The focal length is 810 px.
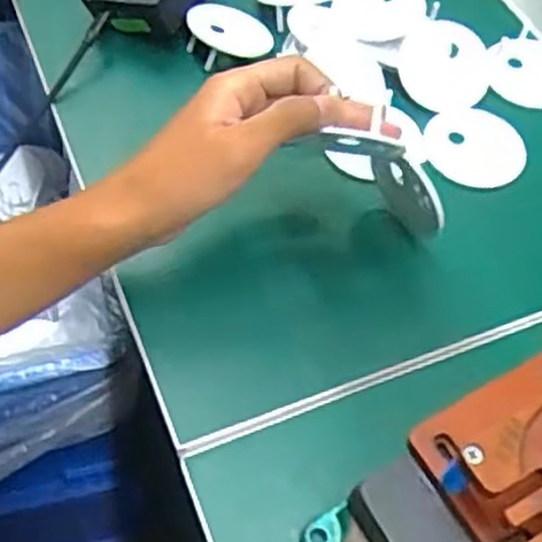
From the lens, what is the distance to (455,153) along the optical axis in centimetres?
51.9

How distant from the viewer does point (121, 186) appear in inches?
15.92

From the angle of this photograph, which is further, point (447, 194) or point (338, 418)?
point (447, 194)

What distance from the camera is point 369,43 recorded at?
533 millimetres

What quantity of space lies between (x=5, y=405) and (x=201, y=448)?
10.07 inches

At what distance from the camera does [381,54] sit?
1.751ft

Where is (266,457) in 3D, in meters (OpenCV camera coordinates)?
(-0.003, 0.094, 0.422)

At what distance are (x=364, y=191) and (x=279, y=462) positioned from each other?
0.575ft

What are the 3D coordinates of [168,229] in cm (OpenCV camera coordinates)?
(-5.2, -2.1, 40.8)

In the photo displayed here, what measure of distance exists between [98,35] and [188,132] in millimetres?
188

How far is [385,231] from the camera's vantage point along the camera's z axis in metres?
0.496

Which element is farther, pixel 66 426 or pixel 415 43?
pixel 66 426

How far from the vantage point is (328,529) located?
0.393m

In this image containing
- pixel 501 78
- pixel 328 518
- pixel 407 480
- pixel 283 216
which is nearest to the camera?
pixel 407 480

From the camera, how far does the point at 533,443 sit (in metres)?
0.321

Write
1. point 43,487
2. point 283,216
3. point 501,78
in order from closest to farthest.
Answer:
1. point 283,216
2. point 501,78
3. point 43,487

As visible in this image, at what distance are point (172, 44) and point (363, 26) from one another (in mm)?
130

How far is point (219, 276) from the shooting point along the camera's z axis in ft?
1.604

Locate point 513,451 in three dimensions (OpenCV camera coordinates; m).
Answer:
(0.090, 0.067, 0.320)

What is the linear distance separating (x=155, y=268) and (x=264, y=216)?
0.243ft

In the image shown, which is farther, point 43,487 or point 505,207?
point 43,487

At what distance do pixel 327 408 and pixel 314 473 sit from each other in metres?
0.034

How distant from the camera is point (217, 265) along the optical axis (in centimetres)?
49.2
